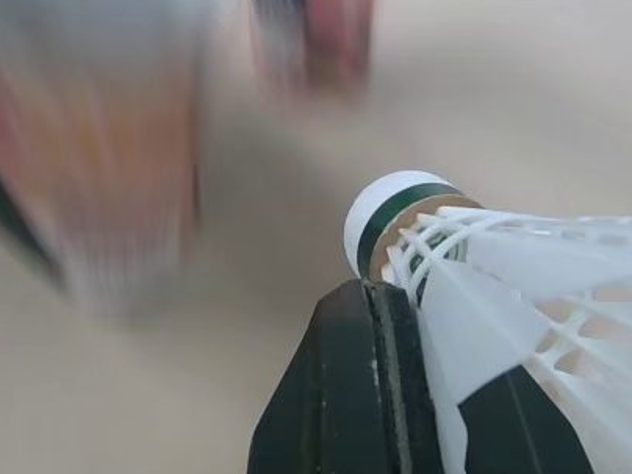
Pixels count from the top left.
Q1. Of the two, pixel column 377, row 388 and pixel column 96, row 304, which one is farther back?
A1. pixel column 96, row 304

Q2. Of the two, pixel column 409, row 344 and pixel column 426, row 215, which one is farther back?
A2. pixel column 426, row 215

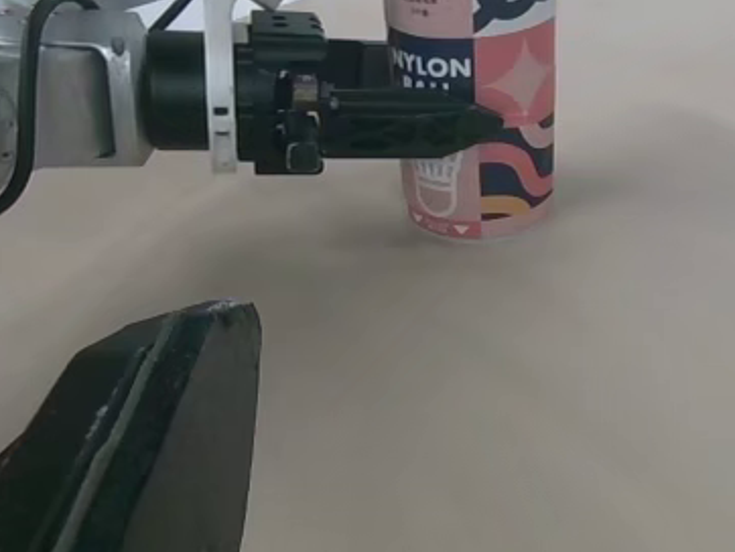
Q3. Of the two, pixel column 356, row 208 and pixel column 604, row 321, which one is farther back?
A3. pixel column 356, row 208

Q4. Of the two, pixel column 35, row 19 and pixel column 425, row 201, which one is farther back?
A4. pixel column 425, row 201

